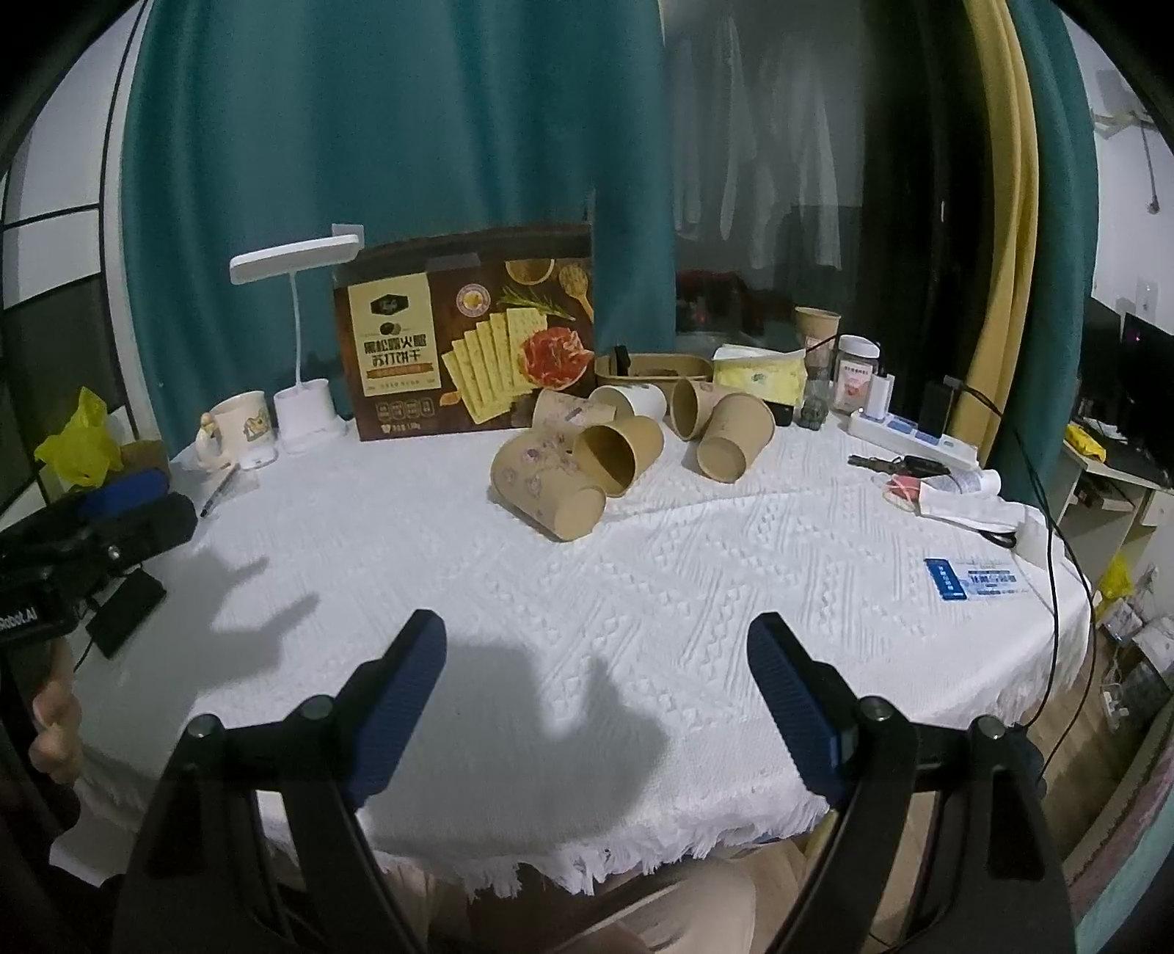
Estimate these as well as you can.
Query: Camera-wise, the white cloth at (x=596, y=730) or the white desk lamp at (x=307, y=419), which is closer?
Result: white cloth
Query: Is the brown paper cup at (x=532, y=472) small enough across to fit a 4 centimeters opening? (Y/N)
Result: N.
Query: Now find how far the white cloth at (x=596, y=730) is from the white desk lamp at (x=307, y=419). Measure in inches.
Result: 22.9
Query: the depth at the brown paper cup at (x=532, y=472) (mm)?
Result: 360
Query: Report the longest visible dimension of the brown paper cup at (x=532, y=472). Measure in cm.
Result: 10.2
